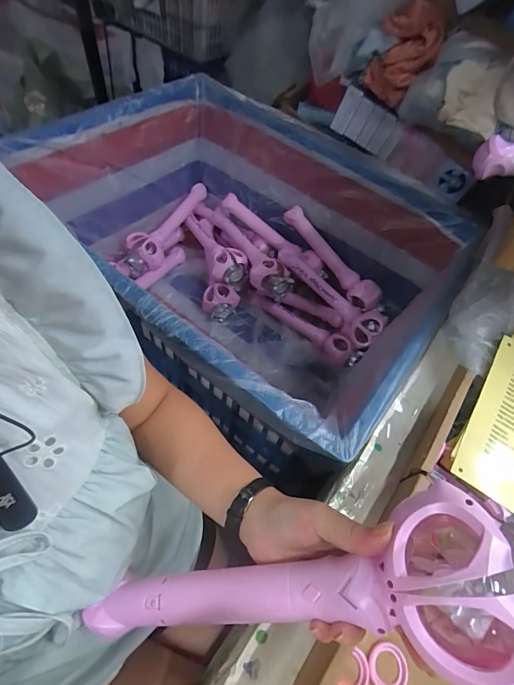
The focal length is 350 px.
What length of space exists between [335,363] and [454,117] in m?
0.551

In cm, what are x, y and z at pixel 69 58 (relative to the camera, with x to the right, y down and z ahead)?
(-60.7, -91.9, 117.7)

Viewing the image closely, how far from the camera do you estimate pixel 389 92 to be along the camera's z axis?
0.687m

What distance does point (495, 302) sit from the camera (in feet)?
1.571

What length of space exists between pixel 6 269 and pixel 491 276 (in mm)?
555

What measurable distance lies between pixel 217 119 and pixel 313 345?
0.600m

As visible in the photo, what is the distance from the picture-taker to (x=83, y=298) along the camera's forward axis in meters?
0.183

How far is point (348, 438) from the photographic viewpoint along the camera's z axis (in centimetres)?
41.4

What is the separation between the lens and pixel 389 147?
0.777 metres

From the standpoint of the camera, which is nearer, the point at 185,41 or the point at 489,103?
the point at 489,103

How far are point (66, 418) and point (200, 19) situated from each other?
1682mm

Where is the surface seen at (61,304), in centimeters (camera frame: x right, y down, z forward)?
(-10.1, -1.9, 18.1)

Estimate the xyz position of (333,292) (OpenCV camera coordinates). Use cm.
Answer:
(19.7, -12.6, 89.2)

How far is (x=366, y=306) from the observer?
91.2 centimetres

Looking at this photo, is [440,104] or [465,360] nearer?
[465,360]

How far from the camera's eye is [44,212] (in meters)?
0.167

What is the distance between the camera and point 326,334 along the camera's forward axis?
3.077 feet

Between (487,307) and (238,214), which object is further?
(238,214)

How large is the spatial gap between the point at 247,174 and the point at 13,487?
3.008ft

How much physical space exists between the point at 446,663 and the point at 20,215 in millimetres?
310

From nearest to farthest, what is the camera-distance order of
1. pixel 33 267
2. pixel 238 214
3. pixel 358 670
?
1. pixel 33 267
2. pixel 358 670
3. pixel 238 214

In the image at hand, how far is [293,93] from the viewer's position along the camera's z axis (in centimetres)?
90.3

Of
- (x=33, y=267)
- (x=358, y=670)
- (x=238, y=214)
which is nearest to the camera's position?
(x=33, y=267)
